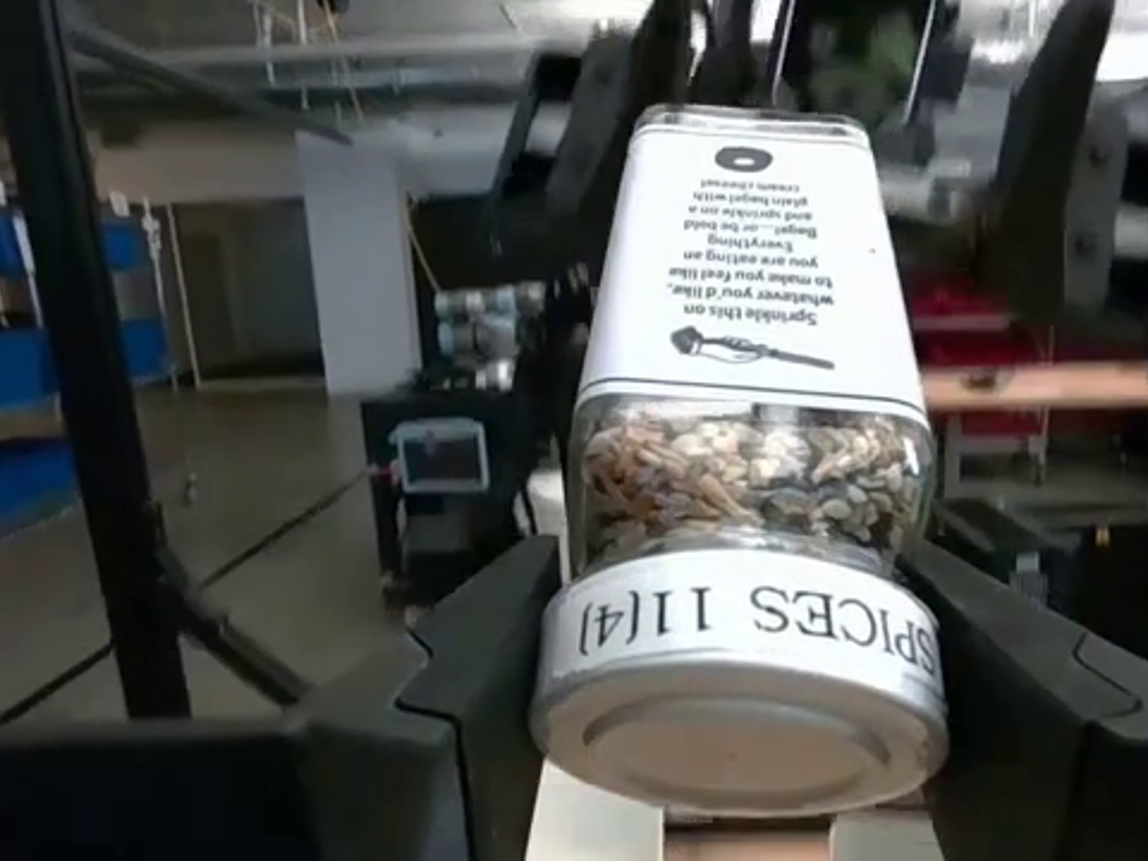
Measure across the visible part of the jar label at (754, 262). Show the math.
True size ≈ 3.9 cm
Edges: (608, 253), (894, 271)
Size in pixels = √((894 − 608)² + (271 − 253)²) = 287 px
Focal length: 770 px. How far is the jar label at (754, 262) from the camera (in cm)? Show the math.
Distance = focal length × true size ÷ size in pixels = 770 × 3.9 ÷ 287 = 10.5 cm
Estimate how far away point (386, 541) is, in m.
2.944
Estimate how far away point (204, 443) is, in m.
5.162
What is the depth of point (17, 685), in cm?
248.4
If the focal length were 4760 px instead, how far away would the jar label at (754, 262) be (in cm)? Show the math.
Distance = focal length × true size ÷ size in pixels = 4760 × 3.9 ÷ 287 = 64.7 cm
